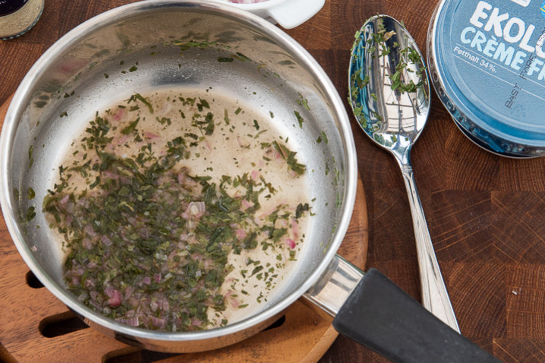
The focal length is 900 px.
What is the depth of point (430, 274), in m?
0.420
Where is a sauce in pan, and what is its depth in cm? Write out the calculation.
Location: (178, 211)
Opposite edges: (60, 238), (304, 181)
Span in pixels = √((304 - 60)² + (238 - 181)²) = 251 px
True span ≈ 11.8 cm
Depth = focal length × true span / span in pixels = 900 × 11.8 / 251 = 42.3 cm
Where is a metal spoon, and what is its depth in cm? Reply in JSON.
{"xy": [397, 131], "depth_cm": 43.3}
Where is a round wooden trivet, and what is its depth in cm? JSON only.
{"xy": [105, 359], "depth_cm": 41.0}
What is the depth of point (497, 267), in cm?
43.1
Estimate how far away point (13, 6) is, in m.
0.417
